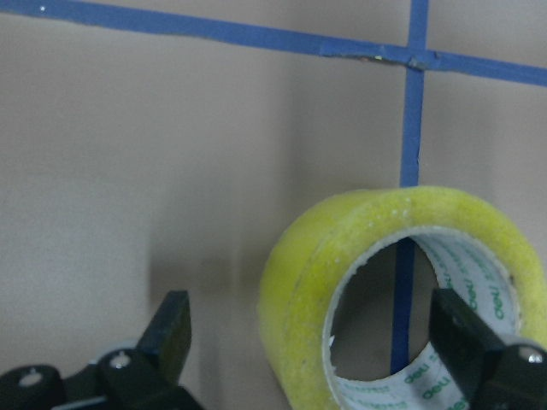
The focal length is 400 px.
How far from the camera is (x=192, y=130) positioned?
174mm

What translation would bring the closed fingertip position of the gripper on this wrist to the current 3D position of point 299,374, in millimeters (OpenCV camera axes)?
(-5, 19, -24)

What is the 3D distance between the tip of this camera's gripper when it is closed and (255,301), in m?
0.03

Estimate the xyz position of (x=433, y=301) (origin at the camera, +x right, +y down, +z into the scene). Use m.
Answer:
(0.054, 0.035, 0.142)

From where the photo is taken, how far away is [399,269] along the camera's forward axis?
7.78 inches

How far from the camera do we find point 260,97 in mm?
181

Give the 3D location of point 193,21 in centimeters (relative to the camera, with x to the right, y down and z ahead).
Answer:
(-3.8, -7.9, 17.3)

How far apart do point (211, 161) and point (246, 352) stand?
88 millimetres

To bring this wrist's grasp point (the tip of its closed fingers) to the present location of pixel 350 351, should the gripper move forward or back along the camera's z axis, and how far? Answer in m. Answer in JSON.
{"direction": "forward", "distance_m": 0.034}

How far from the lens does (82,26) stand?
0.536 ft

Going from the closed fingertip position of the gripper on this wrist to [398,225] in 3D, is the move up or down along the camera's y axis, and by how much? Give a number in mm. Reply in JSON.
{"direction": "up", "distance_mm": 31}

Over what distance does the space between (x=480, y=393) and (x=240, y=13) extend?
167 mm

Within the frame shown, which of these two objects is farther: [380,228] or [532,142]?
[532,142]

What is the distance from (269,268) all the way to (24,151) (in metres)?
0.11

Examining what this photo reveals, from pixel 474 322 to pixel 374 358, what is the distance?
8.9 cm

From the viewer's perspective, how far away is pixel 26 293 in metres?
0.16

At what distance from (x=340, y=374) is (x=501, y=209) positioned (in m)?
0.12

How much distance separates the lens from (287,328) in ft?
0.44

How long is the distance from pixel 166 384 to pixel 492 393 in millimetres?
67

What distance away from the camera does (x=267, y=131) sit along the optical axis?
182mm

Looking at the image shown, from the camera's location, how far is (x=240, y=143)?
17.9 centimetres

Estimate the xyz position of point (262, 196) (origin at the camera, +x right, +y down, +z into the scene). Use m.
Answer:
(-0.008, -0.003, 0.182)

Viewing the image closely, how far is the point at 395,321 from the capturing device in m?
0.20

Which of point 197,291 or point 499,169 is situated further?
point 499,169

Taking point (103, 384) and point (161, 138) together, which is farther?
point (161, 138)

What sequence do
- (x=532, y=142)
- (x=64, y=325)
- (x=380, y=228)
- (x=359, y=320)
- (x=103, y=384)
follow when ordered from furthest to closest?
1. (x=532, y=142)
2. (x=359, y=320)
3. (x=64, y=325)
4. (x=380, y=228)
5. (x=103, y=384)

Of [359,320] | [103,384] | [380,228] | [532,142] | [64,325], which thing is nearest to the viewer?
[103,384]
